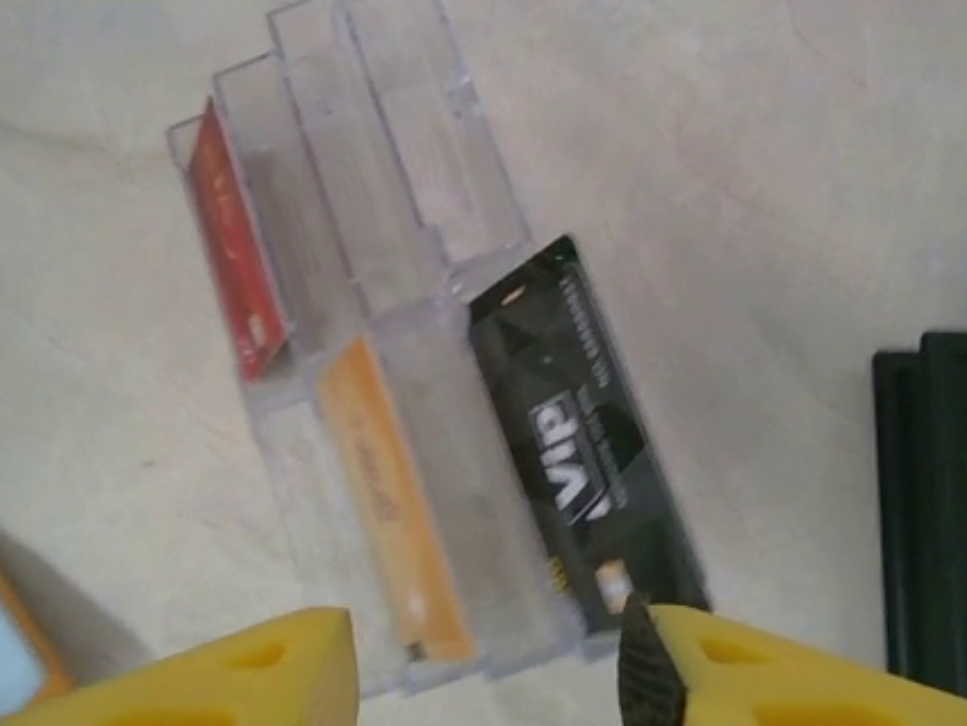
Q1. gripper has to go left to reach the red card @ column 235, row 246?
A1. Yes

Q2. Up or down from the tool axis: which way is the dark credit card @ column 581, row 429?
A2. Down

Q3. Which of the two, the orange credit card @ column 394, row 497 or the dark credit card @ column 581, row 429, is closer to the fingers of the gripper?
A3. The dark credit card

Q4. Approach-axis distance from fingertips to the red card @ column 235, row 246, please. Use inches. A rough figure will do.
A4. 8 inches

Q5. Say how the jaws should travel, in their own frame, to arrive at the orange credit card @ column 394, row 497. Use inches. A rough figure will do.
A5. Left by 1 inch, down by 3 inches, forward by 5 inches

